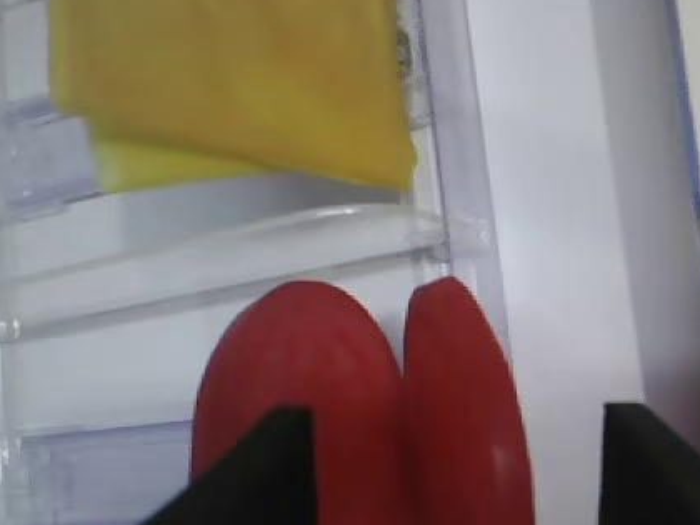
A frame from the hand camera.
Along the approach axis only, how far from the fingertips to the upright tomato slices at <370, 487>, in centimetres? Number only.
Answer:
5.1
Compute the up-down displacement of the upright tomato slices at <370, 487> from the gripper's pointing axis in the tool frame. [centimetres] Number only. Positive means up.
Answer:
-4.1
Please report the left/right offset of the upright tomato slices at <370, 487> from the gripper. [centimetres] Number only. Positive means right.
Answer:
-1.9
